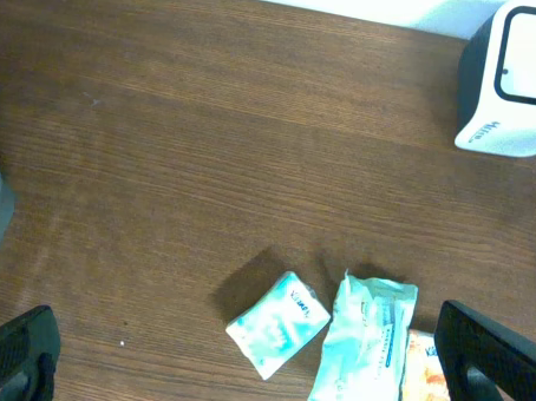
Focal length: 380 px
object width the packet at (279, 324) (m) = 0.052
the packet at (279, 324) real-world length (m) = 0.077
